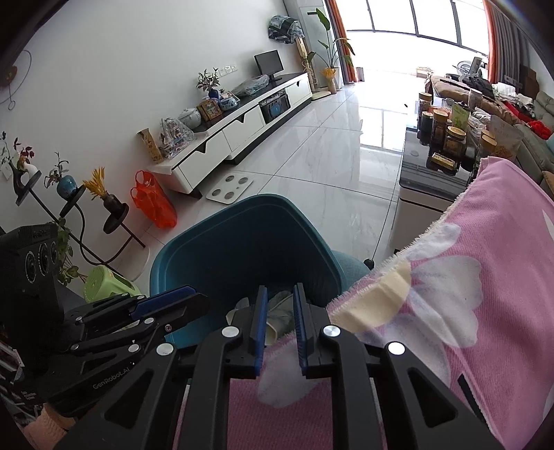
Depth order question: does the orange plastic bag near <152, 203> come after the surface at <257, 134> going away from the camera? no
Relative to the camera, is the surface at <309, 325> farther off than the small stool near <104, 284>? no
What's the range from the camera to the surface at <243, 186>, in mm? ~1431mm
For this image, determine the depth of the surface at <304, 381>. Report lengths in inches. ~3.7in
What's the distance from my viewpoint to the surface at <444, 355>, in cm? ~7.3cm
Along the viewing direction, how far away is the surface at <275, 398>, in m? ~0.089m
